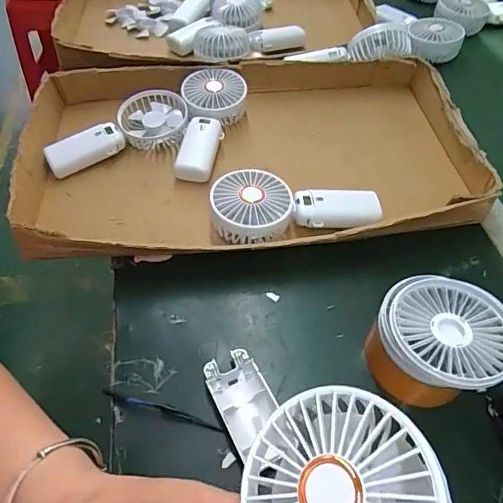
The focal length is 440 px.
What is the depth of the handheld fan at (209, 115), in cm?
58.5
